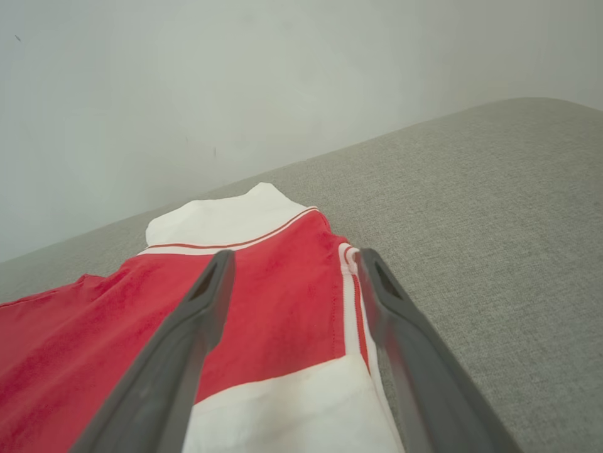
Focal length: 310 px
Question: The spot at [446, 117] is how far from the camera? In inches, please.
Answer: about 13.5 inches

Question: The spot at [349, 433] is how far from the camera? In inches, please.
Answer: about 4.6 inches

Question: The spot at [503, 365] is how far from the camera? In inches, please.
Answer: about 4.9 inches

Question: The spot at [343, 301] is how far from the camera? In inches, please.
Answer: about 6.3 inches

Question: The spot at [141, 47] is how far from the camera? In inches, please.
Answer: about 16.1 inches

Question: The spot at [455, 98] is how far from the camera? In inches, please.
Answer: about 18.5 inches

